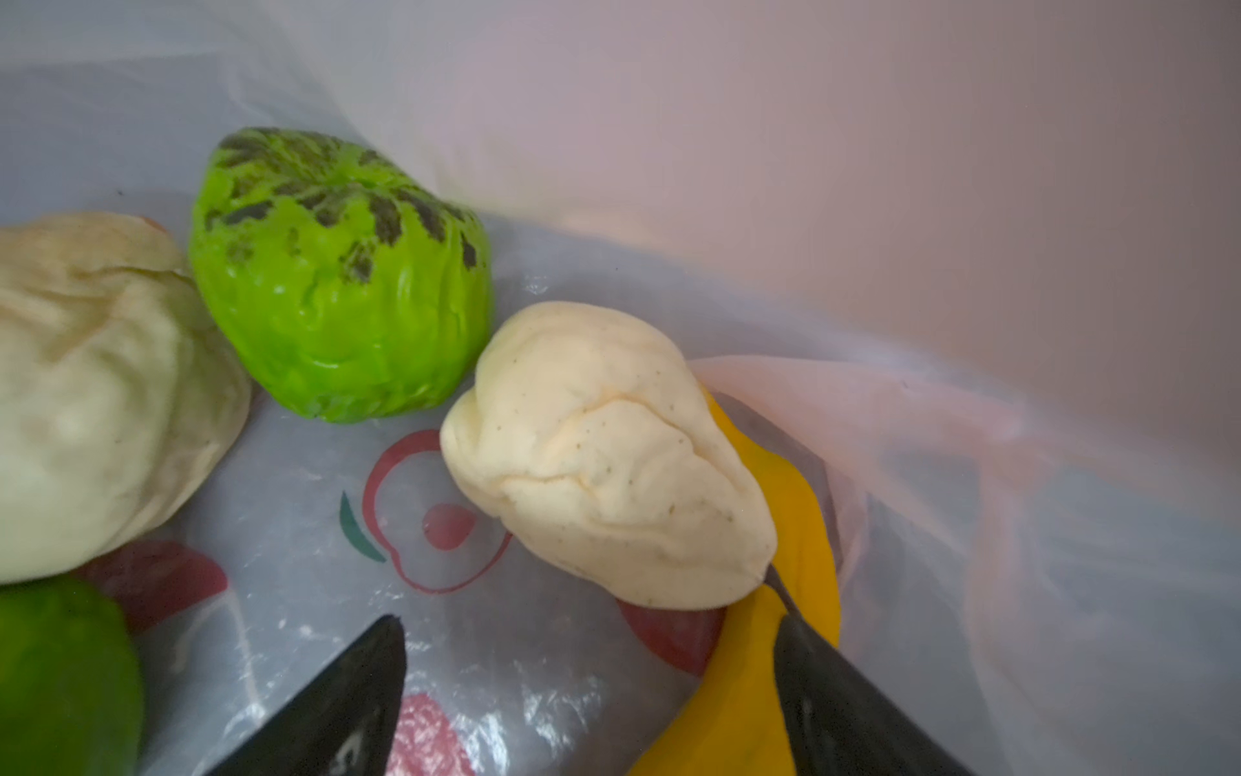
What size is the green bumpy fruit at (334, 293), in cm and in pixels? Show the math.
Physical size ≈ 6.8 cm
Edge pixels: (295, 412), (380, 155)
Size in pixels = √((380 − 295)² + (412 − 155)²) = 271 px
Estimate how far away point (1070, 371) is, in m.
0.173
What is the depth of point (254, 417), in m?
0.145
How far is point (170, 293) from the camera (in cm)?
10.7
